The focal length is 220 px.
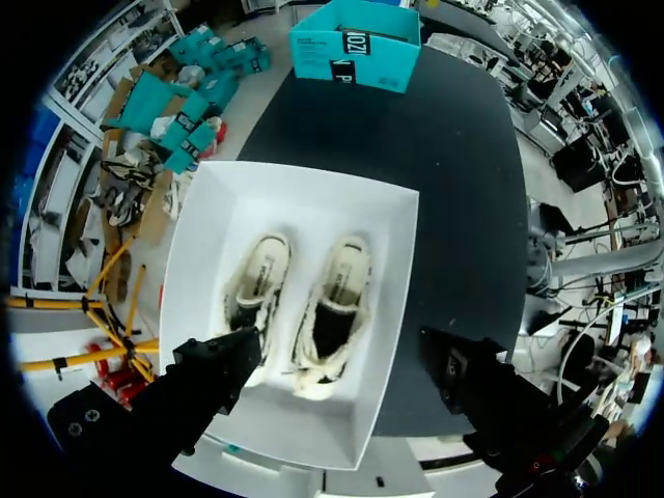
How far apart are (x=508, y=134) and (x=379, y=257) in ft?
1.887

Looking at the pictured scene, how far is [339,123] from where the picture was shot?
410mm

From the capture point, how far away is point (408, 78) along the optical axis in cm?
36.9

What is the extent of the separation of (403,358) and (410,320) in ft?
0.235

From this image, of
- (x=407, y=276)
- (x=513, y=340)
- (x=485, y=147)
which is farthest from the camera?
(x=485, y=147)

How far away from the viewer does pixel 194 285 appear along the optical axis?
291 mm

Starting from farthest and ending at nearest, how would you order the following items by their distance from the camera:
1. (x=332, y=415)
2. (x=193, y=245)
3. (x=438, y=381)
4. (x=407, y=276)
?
(x=332, y=415)
(x=193, y=245)
(x=407, y=276)
(x=438, y=381)

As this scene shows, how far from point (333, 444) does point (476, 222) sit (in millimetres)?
483

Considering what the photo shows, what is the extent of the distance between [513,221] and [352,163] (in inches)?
15.50

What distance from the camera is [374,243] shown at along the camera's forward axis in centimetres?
37.0

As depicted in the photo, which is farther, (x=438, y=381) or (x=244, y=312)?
(x=244, y=312)

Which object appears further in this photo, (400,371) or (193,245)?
(400,371)

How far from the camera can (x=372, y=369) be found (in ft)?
0.919

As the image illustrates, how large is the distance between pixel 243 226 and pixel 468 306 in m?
0.449

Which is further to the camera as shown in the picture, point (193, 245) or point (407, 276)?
point (193, 245)

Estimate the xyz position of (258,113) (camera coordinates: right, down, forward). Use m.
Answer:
(-0.565, -1.013, 1.248)

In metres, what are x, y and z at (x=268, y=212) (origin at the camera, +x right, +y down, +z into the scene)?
(-0.125, -0.078, 0.375)

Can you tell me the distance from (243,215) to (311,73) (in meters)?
0.402

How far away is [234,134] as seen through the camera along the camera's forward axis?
1.221 meters

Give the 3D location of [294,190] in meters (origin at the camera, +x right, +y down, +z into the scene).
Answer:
(-0.064, -0.096, 0.307)

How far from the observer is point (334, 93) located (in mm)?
423

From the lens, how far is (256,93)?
4.164 ft

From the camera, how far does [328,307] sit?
28.5 cm
